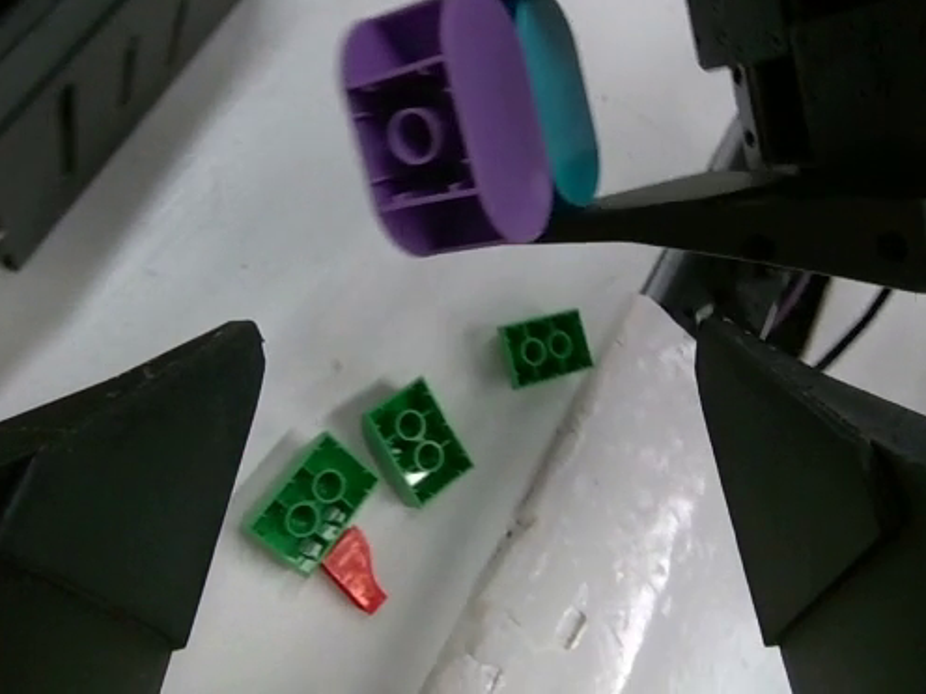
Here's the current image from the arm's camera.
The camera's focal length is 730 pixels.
Query: Which sideways nudge to the green lego at [544, 347] is the risky one with the green brick at [312, 506] nearby, left or right from the camera's view?
1) right
2) left
Result: 2
Query: Looking from the camera, where would a wedge on the green lego at [544, 347] stop it from drifting sideways into the green brick at [312, 506], right or left?
1) right
2) left
Result: 2
Query: Which of the green lego at [544, 347] or the green brick at [312, 506] has the larger y coordinate if y increases downward in the image?
1) the green brick
2) the green lego
Result: 1
Query: With image rows numbered from the top starting at zero, is the row number of the green lego at [544, 347] larger than that of the purple lego at [435, 77]?
1) yes
2) no
Result: 1
